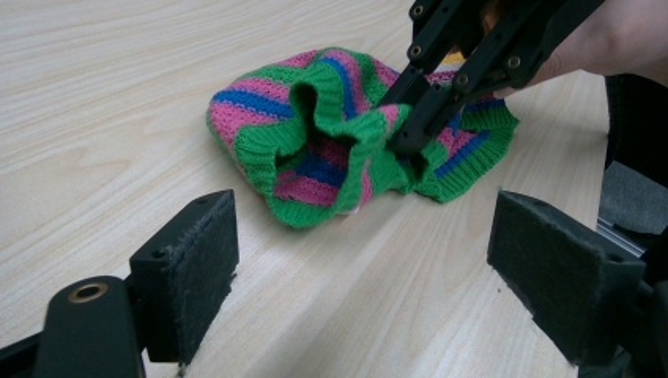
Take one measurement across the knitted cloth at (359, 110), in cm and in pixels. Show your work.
Physical size: about 7.8 cm
Endpoints: (348, 50), (375, 194)
Size in pixels = sqrt((375 - 348)^2 + (194 - 50)^2) = 147 px
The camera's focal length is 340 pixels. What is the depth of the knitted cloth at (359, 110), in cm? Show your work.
Depth = focal length * physical size / size in pixels = 340 * 7.8 / 147 = 18.0 cm
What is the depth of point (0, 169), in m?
0.16
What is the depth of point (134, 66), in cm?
22.7
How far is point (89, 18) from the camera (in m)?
0.25
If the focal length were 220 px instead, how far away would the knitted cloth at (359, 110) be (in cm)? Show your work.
Depth = focal length * physical size / size in pixels = 220 * 7.8 / 147 = 11.7 cm
